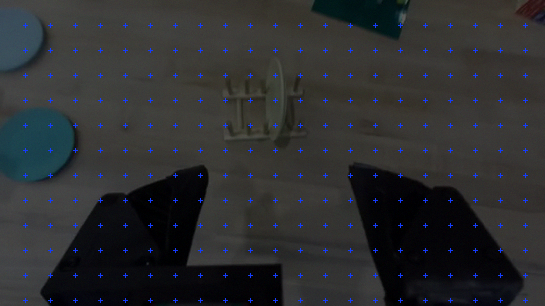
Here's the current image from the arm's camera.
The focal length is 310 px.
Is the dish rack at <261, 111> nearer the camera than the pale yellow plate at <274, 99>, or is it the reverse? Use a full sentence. Weighing the dish rack at <261, 111> against the pale yellow plate at <274, 99> for camera distance, the nearer is the pale yellow plate.
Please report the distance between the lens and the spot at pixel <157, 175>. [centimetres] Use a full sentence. From the viewpoint of this photo, the spot at pixel <157, 175> is 46.9 centimeters away.
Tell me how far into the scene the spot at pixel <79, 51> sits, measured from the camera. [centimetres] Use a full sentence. From the lens, the spot at pixel <79, 51> is about 50.9 centimeters away.
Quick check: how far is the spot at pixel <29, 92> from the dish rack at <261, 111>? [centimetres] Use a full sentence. The distance of the spot at pixel <29, 92> from the dish rack at <261, 111> is about 36.7 centimeters.
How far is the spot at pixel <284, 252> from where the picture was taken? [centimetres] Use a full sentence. The photo places the spot at pixel <284, 252> at a depth of 45.3 centimeters.
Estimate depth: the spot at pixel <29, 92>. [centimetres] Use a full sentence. From the look of it, the spot at pixel <29, 92> is 49.0 centimeters from the camera.
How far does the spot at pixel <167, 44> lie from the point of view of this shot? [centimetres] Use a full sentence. The range from the camera to the spot at pixel <167, 44> is 51.9 centimeters.
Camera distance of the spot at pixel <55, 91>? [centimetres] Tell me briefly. The depth of the spot at pixel <55, 91> is 49.2 centimeters.
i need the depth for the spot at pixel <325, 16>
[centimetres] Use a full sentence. Seen from the camera, the spot at pixel <325, 16> lies at a depth of 54.4 centimeters.
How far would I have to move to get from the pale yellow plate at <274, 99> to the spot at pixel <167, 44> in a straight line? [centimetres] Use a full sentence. The actual distance between the pale yellow plate at <274, 99> and the spot at pixel <167, 44> is close to 22.6 centimeters.
